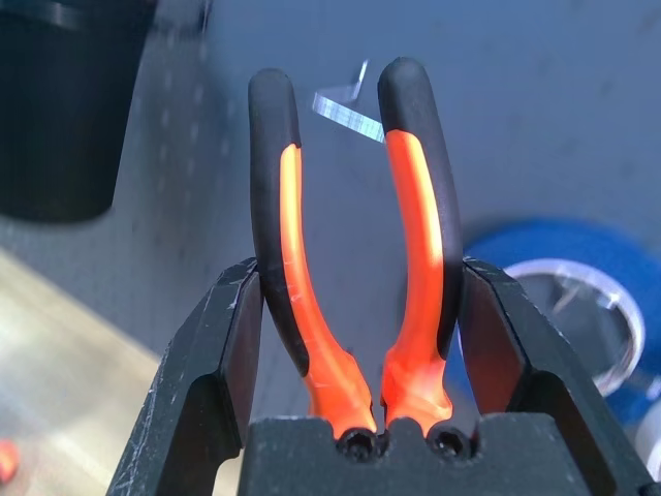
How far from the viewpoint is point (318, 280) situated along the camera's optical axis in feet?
0.875

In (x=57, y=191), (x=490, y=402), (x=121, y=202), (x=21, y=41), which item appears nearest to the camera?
(x=490, y=402)

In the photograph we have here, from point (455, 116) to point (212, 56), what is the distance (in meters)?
0.145

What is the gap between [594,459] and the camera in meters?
0.068

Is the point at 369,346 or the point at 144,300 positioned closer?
the point at 369,346

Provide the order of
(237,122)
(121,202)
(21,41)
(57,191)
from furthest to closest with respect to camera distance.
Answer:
1. (121,202)
2. (237,122)
3. (57,191)
4. (21,41)

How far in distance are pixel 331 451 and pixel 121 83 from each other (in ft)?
0.619

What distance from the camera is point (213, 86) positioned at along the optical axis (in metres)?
0.246

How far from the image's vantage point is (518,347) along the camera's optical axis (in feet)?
0.293

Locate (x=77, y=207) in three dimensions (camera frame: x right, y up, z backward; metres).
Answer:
(-0.127, 0.020, -0.207)

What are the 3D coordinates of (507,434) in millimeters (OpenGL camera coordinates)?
(28, -29, -63)

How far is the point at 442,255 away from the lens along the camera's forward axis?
116 mm

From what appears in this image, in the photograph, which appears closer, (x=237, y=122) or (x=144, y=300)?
(x=237, y=122)

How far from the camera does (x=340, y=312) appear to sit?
0.883ft

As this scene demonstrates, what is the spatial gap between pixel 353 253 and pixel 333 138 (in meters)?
0.069

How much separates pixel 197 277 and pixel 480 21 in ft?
0.826

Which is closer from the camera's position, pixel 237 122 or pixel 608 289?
pixel 608 289

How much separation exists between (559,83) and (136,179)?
10.90 inches

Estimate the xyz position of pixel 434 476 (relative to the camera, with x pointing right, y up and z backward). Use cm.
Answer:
(1.5, -3.3, -5.7)

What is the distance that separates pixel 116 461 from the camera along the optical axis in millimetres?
305

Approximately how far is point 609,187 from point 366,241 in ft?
0.396

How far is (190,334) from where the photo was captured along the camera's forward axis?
94 millimetres

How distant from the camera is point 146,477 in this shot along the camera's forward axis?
2.54 inches
